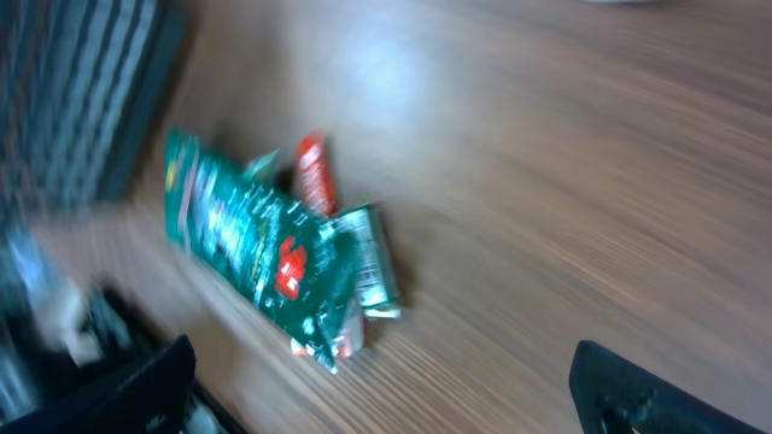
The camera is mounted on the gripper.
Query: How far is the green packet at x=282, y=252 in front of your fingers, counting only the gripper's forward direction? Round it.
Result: Roughly 26 centimeters ahead of the tips.
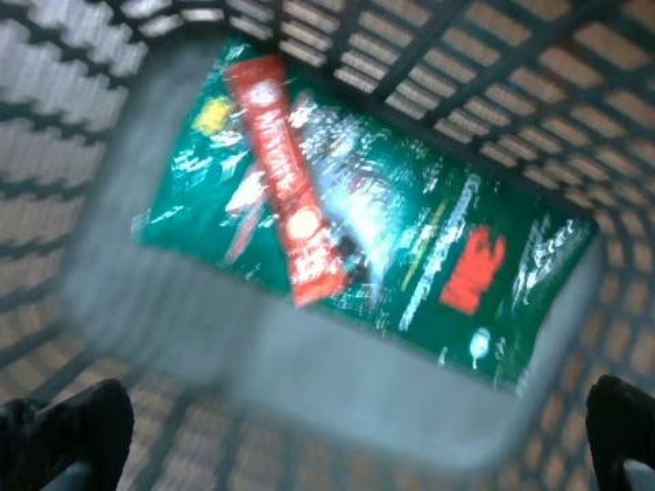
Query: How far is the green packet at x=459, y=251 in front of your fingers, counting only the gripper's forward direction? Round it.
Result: Roughly 22 centimeters ahead of the tips.
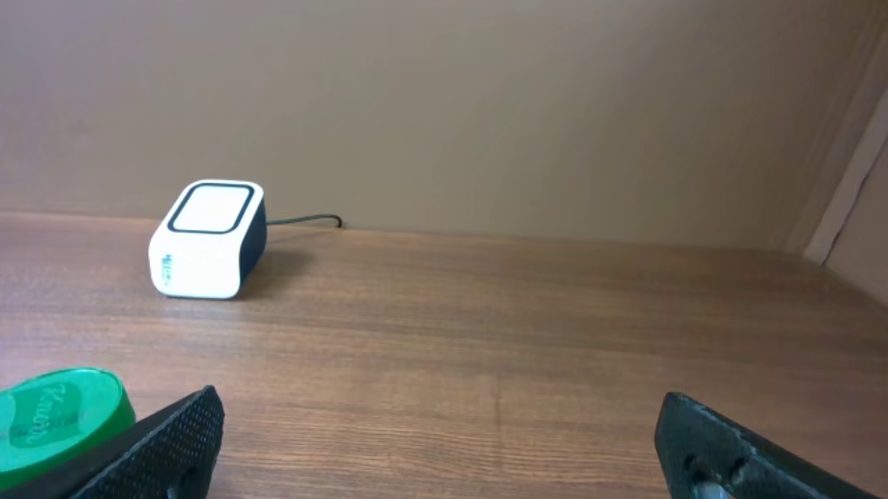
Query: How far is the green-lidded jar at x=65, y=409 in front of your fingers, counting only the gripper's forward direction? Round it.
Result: Roughly 9 centimeters ahead of the tips.
